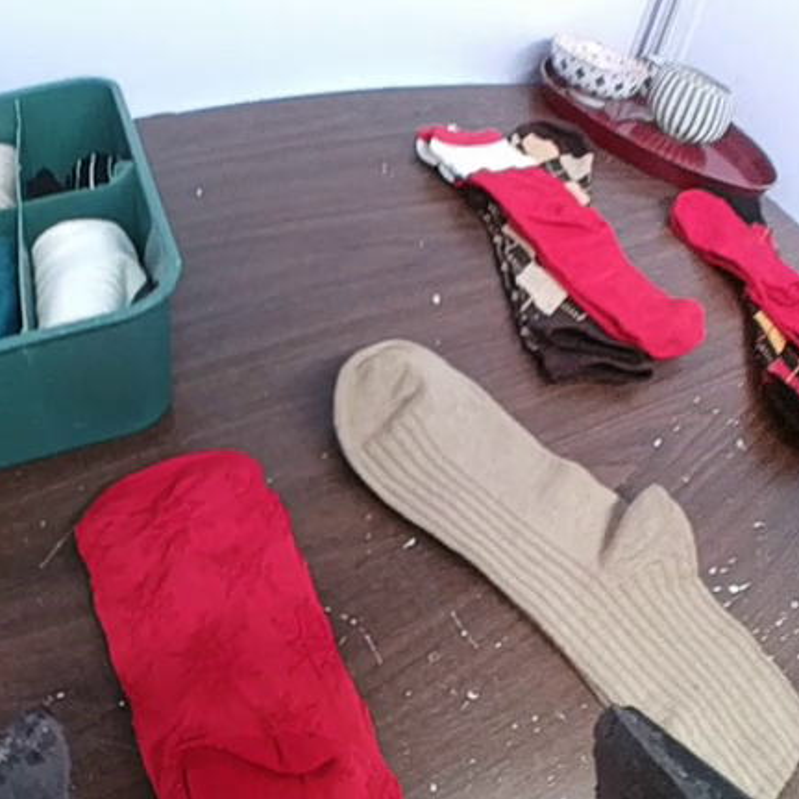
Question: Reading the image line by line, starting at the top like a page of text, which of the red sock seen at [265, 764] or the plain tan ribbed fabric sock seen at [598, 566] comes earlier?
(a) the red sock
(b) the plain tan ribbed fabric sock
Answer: b

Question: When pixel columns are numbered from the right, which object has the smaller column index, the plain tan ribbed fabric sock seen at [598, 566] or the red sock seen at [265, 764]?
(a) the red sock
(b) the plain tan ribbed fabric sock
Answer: b

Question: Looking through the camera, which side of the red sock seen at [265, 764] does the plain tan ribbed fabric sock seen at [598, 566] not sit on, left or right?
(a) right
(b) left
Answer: b

